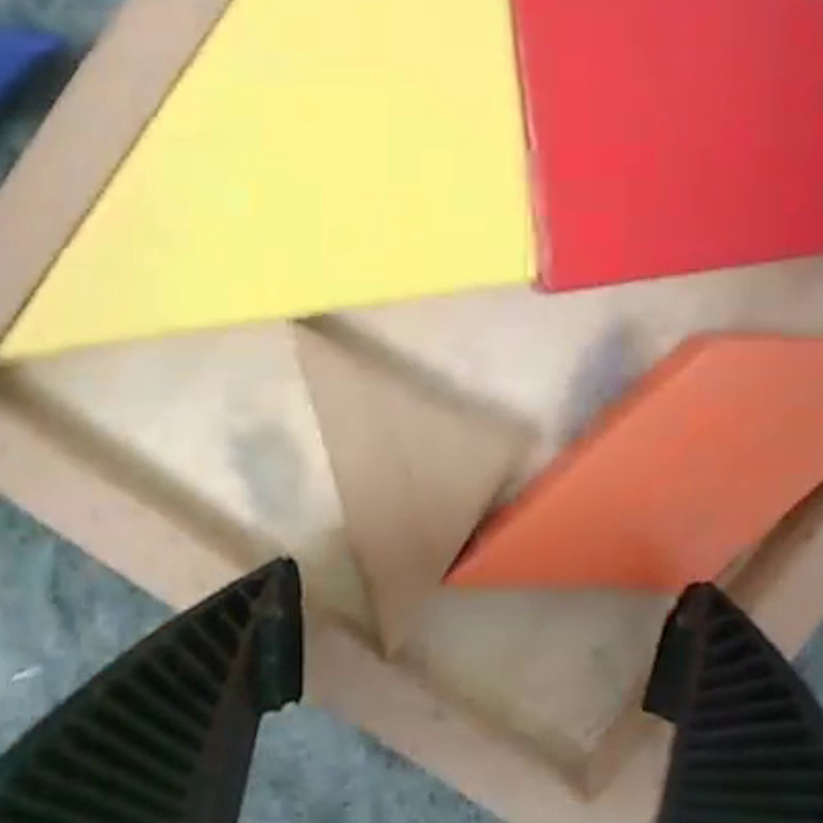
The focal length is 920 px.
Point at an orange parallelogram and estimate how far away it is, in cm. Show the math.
Position in the image: (686, 466)
Opposite edges: (632, 386), (767, 536)
Size in the image = √((767 − 632)² + (536 − 386)²) = 202 px
True size ≈ 3.0 cm
Distance = focal length × true size ÷ size in the image = 920 × 3.0 ÷ 202 = 13.7 cm
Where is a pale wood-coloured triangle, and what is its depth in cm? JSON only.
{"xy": [395, 466], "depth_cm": 12.9}
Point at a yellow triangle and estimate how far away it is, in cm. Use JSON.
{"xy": [315, 181], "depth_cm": 11.7}
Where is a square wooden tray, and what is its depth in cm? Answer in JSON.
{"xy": [109, 495], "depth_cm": 12.5}
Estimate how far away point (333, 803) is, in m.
0.142
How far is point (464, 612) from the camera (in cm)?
13.7
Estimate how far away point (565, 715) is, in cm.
14.0
